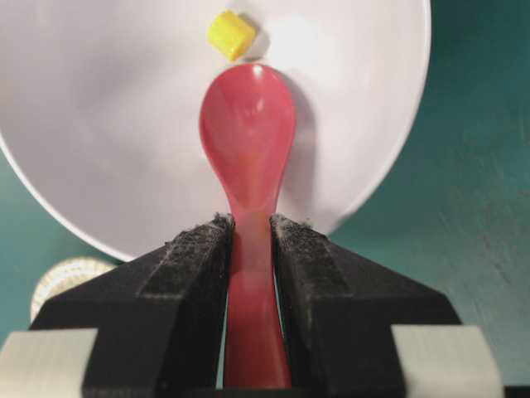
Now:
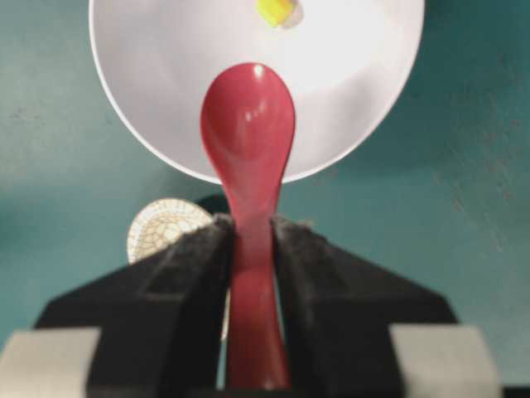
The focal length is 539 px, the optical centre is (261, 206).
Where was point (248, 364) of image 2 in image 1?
moved
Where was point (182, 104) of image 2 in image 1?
[106, 151]
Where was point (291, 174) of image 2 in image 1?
hidden
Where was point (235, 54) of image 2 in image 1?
[179, 89]
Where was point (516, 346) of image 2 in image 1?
out of view
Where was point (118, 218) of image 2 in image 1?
[28, 273]
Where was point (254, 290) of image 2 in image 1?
moved
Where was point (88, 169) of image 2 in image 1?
out of view
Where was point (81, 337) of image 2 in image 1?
on the gripper
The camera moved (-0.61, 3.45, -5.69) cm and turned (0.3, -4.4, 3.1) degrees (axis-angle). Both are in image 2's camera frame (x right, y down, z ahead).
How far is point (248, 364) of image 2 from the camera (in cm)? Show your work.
In image 1: it moved, so can't triangulate
Depth by eye ~ 13.4 cm
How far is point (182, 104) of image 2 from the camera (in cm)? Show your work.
In image 1: (106, 151)
Lens distortion: small
Without the rotation = (106, 151) rotated by (-0.3, 4.4, -3.1) degrees = (147, 162)
Disparity in y = 162 - 104 = 58 px
Pixels from centre = 162 - 206 = -44 px
Depth = (focal length * move down - pixels from centre * move ahead) / disparity = (539 * 3.45 - (-44) * (-5.69)) / 58 = (1859.55 - 250.36) / 58 = 1609.19 / 58 = 27.7 cm
